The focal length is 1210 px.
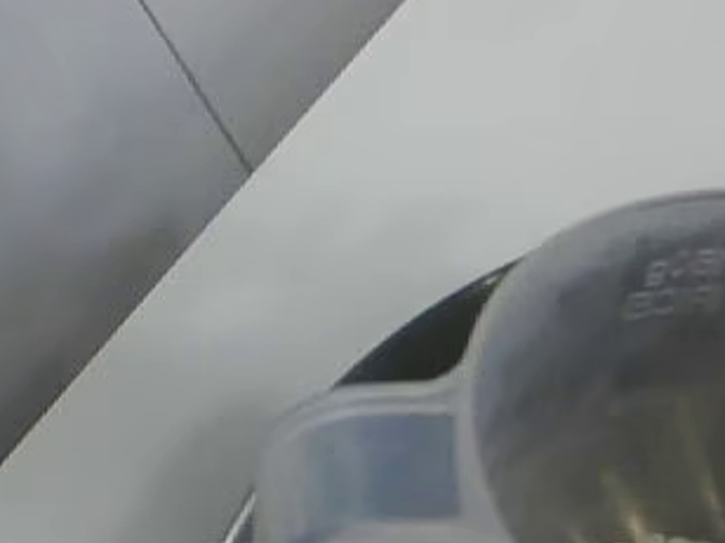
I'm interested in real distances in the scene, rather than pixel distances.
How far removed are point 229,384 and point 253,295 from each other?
1.31 inches

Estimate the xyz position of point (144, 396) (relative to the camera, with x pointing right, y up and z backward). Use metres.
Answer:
(-0.069, -0.040, -0.382)

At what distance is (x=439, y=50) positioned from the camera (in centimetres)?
43.0

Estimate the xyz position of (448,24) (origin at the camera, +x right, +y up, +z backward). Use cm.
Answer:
(3.0, 8.6, -43.6)

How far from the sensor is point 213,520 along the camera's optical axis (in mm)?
348

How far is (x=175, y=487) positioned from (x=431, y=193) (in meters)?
0.12

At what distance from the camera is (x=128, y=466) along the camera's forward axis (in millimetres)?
368

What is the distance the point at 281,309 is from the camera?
1.267 feet

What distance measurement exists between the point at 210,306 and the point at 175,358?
0.02m

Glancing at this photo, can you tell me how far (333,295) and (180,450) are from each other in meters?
0.07

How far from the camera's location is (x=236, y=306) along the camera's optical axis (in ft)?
1.28

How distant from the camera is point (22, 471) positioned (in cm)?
37.9

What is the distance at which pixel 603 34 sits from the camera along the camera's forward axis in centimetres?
40.8

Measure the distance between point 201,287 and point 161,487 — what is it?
0.07 metres

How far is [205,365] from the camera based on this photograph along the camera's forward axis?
0.38m

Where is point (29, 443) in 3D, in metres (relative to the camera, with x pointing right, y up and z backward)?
(-0.108, -0.056, -0.385)

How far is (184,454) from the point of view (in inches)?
14.34
